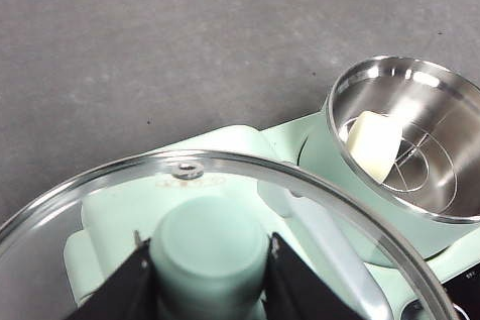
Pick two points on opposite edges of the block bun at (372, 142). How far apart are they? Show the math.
Real span: about 4.1 cm
Endpoints: (349, 131), (396, 155)
Span in pixels = sqrt((396 - 349)^2 + (155 - 131)^2) = 53 px
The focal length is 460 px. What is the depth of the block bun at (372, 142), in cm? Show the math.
Depth = focal length * real span / span in pixels = 460 * 4.1 / 53 = 35.6 cm
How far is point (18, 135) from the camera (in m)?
0.468
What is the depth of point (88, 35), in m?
0.565
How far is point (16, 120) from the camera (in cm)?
47.8
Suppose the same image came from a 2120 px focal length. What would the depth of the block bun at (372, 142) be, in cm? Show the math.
Depth = focal length * real span / span in pixels = 2120 * 4.1 / 53 = 164.0 cm
